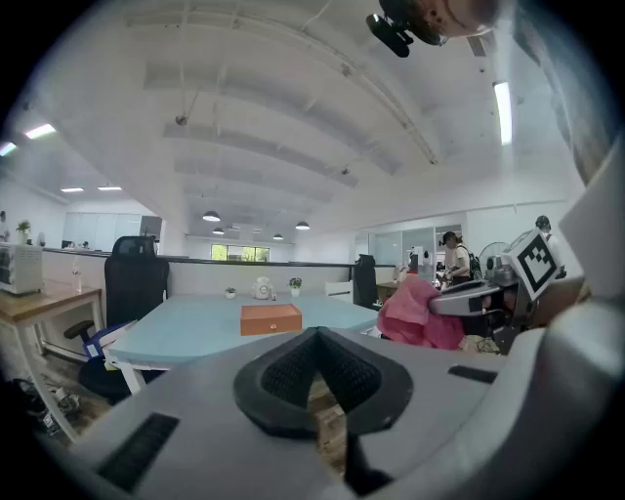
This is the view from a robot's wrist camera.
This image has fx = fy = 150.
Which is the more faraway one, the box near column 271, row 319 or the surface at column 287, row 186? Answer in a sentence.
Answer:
The surface at column 287, row 186 is further away.
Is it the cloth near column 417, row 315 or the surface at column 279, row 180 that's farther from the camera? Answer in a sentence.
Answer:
The surface at column 279, row 180 is farther.
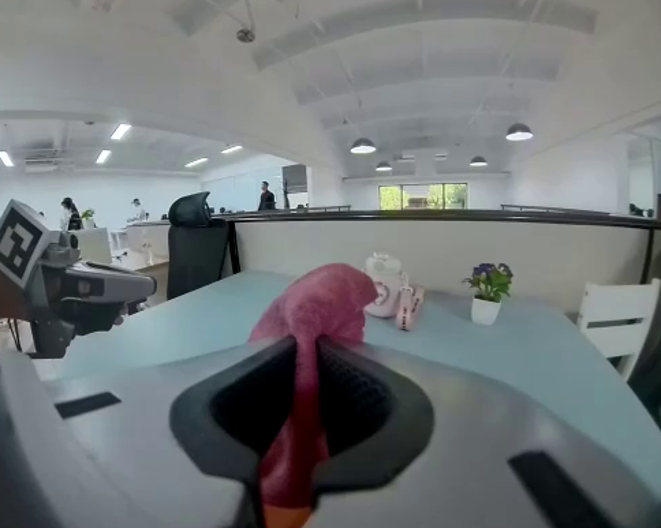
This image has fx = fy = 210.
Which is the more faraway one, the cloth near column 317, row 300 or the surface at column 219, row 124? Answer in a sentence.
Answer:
The surface at column 219, row 124 is further away.
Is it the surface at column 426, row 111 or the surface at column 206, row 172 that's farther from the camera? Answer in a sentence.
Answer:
The surface at column 206, row 172 is farther.
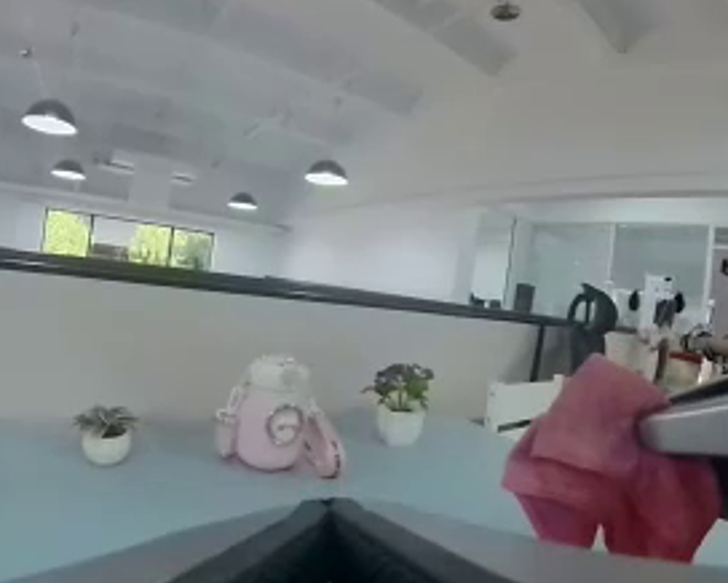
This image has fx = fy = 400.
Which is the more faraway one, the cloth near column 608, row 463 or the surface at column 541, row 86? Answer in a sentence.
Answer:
The surface at column 541, row 86 is further away.
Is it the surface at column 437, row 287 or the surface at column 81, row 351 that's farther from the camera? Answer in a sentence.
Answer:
The surface at column 437, row 287 is farther.
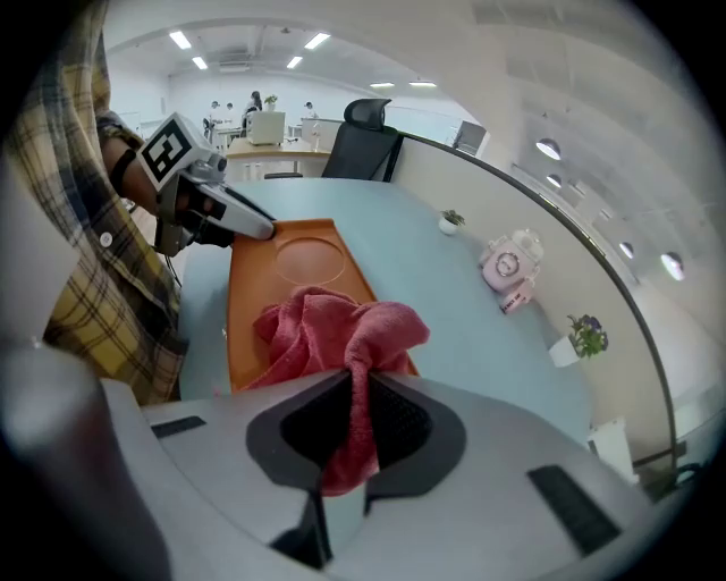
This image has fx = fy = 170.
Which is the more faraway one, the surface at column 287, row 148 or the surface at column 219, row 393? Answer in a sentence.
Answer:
The surface at column 287, row 148 is further away.
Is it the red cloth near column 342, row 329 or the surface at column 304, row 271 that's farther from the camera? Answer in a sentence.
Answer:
The surface at column 304, row 271 is farther.
